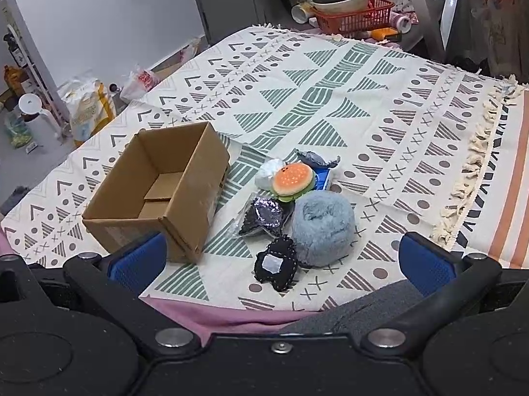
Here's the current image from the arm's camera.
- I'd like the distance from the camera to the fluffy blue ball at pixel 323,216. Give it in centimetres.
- 43.2 centimetres
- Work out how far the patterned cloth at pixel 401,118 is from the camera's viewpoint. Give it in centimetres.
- 60.7 centimetres
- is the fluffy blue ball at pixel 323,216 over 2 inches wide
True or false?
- True
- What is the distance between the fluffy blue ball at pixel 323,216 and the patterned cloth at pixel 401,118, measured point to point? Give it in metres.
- 0.271 metres
